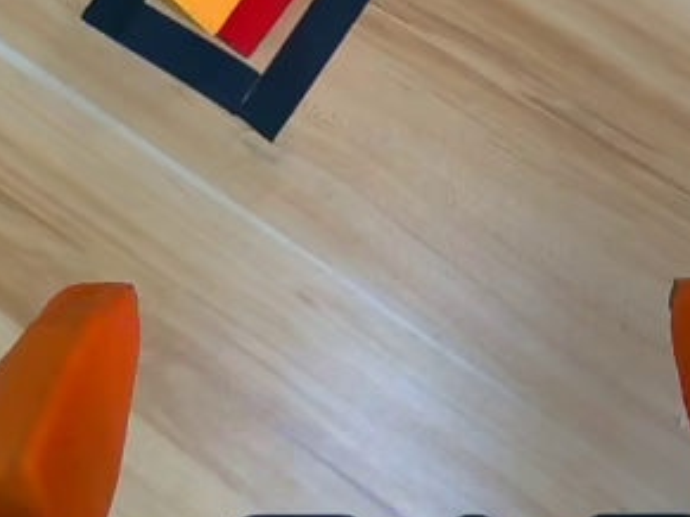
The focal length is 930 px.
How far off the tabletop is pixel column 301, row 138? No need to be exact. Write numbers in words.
zero millimetres

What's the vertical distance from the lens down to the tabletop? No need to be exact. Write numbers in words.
three hundred forty-nine millimetres

